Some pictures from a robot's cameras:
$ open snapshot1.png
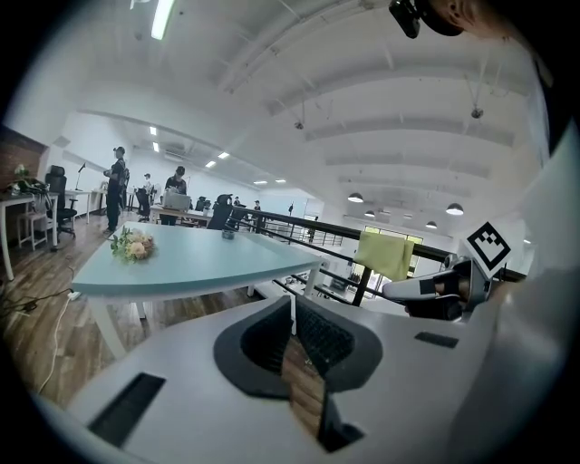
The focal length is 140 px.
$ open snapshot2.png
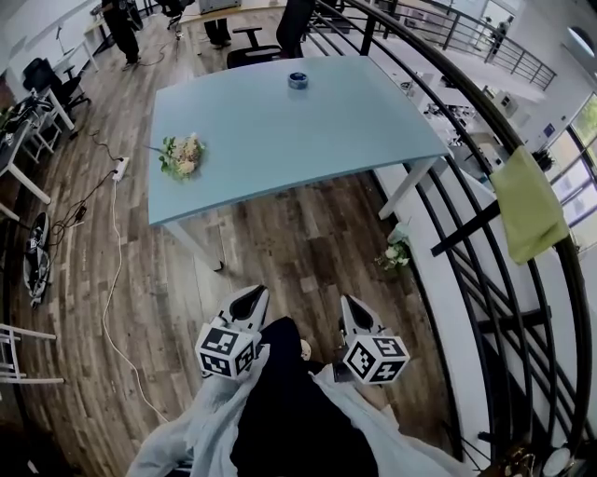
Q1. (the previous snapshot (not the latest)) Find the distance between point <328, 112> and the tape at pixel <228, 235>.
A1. 3.5 m

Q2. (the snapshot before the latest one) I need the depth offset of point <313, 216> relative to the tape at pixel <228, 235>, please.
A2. 4.7 m

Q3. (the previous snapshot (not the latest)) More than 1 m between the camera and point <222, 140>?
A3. yes

